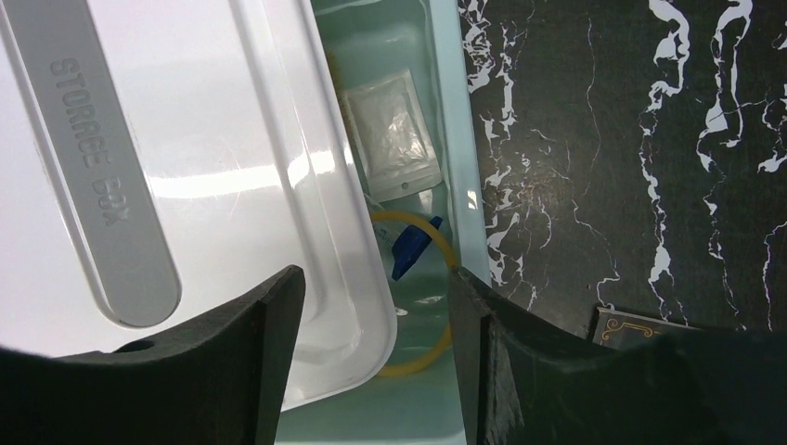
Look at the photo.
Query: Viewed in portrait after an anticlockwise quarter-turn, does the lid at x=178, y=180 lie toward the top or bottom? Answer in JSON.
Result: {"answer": "bottom"}
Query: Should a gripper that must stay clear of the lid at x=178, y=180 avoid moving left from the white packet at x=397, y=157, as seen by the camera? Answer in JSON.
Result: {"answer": "yes"}
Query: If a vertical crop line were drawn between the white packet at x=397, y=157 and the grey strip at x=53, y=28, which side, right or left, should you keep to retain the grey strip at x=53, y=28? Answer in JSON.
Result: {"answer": "left"}
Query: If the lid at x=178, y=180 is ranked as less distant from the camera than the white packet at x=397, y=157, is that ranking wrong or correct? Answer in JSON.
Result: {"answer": "correct"}
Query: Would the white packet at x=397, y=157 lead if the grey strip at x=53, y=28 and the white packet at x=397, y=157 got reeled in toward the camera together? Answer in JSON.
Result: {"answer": "no"}
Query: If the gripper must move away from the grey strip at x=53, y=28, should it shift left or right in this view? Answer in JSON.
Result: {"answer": "right"}
